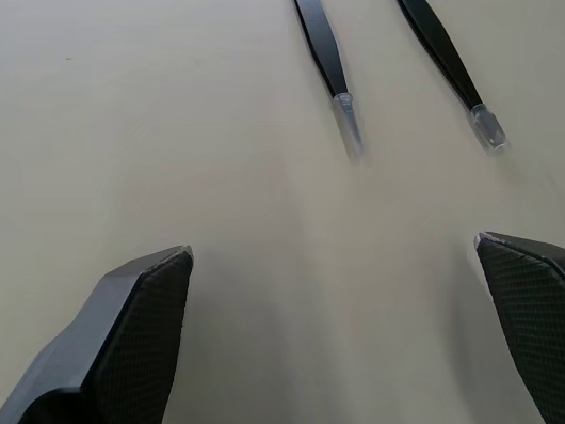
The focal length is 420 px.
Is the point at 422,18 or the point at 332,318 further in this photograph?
the point at 422,18

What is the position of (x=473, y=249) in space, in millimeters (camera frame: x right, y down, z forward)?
(52, 10, 112)

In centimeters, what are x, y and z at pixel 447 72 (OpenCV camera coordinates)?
(5.6, -4.7, 14.0)

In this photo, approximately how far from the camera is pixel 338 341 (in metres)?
0.100

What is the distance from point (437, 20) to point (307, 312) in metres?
0.118

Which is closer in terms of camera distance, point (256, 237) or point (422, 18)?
point (256, 237)

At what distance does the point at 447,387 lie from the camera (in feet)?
0.314

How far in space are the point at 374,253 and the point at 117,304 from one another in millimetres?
66

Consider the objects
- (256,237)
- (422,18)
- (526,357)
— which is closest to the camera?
(526,357)

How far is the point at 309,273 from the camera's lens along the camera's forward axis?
10.7 cm

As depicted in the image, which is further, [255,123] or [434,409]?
[255,123]

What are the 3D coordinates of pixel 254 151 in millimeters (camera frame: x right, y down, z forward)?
(-8, -18, 123)

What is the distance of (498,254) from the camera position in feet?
0.292

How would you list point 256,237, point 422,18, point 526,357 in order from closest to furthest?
point 526,357, point 256,237, point 422,18

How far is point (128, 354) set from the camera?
0.216ft

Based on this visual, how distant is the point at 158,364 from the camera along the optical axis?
0.257 feet

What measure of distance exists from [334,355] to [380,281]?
2.2 cm

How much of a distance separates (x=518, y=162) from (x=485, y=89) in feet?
0.099

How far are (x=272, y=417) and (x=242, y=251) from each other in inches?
1.56

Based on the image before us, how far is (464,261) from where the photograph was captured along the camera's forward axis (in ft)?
0.360

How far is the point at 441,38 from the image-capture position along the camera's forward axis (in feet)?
0.481

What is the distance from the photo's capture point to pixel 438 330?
0.101 metres

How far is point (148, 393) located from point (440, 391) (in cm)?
6.5
